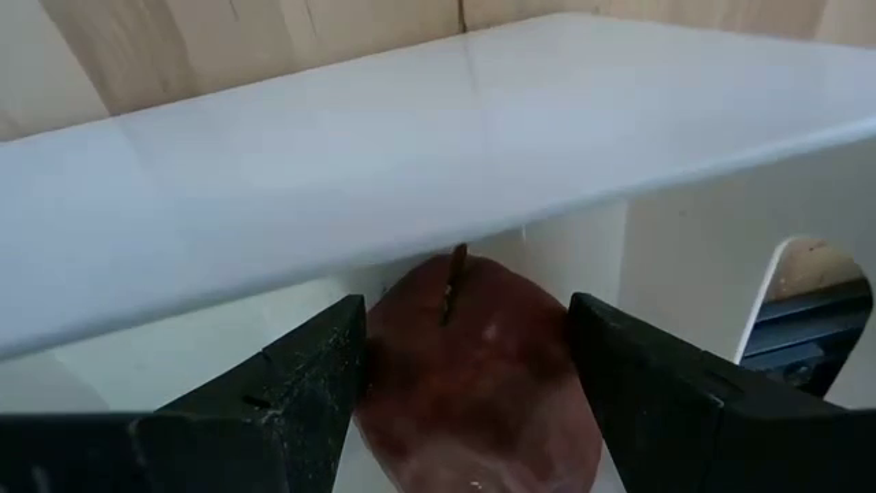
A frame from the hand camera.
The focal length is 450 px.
How far back from the lens is the small red fruit at <471, 370> (metres)? Round it. Digits only. 0.09
